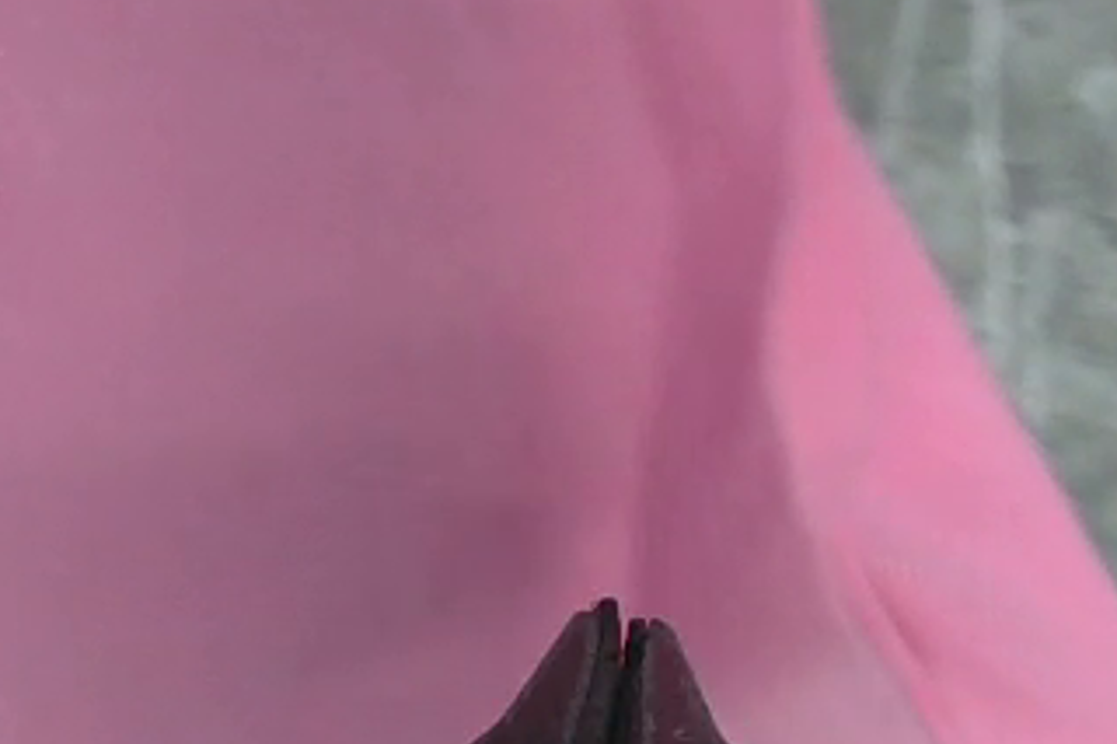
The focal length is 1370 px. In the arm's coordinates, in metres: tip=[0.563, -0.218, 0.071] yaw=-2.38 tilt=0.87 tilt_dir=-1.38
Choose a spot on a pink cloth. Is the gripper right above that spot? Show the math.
Pink cloth: at (235, 214)
Spot straight below the gripper: (464, 561)
Gap right in the picture ≈ -0.029 m
Gap up in the picture ≈ 0.045 m
Picture right, in the arm's axes = (cos(yaw), sin(yaw)) = (cos(-2.38), sin(-2.38)) = (-0.724, -0.690)
Picture up, in the arm's axes = (-sin(yaw), cos(yaw)) = (0.690, -0.724)
Move = gap right · picture right + gap up · picture up = -0.029 · (-0.724, -0.690) + 0.045 · (0.690, -0.724) = (0.052, -0.013) m
Goal = tip + move = (0.563, -0.218) + (0.052, -0.013) = (0.615, -0.231) m
Length of the move = √(0.052² + (-0.013)²) = 0.054 m
Lined up (within 0.02 m)? 0.054 ≥ 0.02, so no
